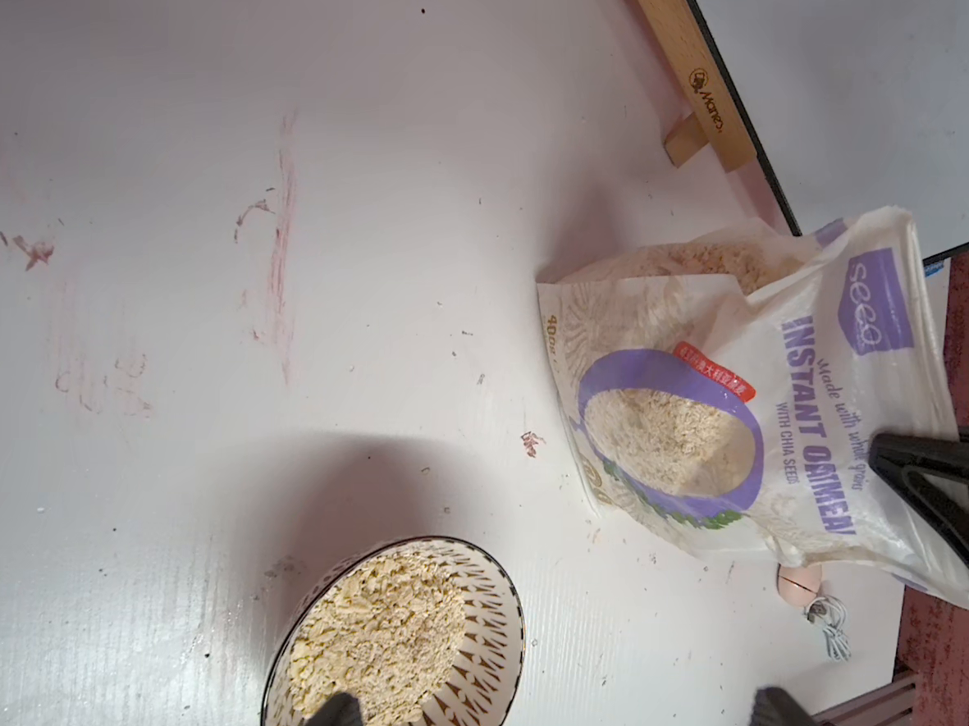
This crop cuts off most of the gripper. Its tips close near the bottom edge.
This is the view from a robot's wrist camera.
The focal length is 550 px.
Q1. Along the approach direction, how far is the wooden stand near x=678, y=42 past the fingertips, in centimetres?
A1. ~29.8 centimetres

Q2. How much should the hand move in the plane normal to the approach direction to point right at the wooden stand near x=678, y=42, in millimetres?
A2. 68 millimetres right, then 117 millimetres up

